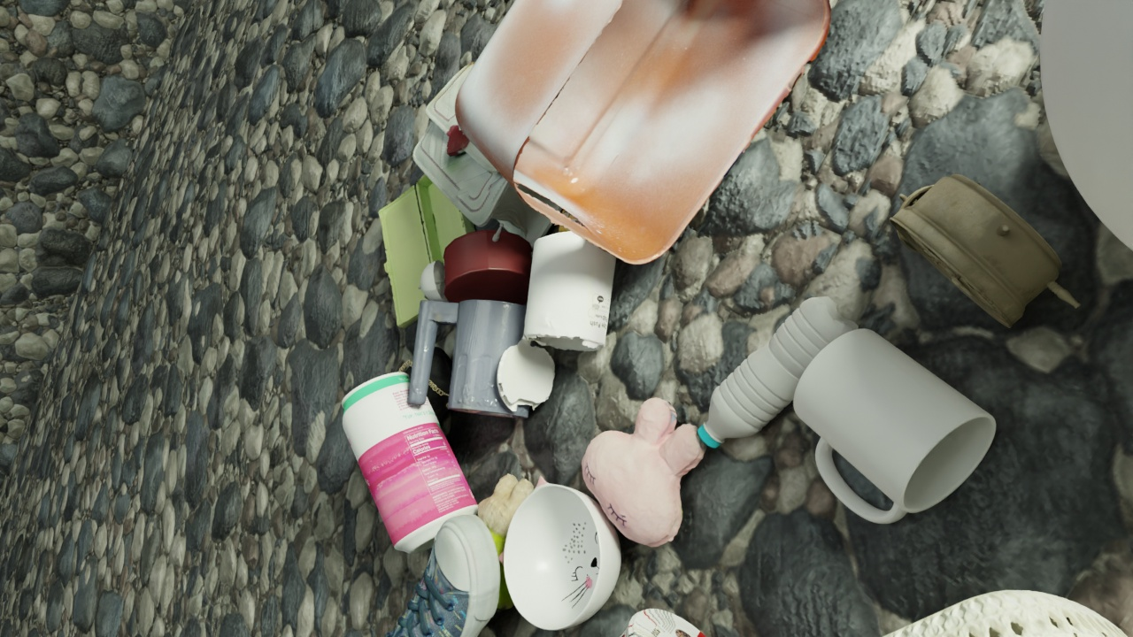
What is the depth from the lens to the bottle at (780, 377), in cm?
58.3
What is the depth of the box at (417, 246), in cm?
97.2
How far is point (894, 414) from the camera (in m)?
0.47
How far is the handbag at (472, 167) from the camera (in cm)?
85.6
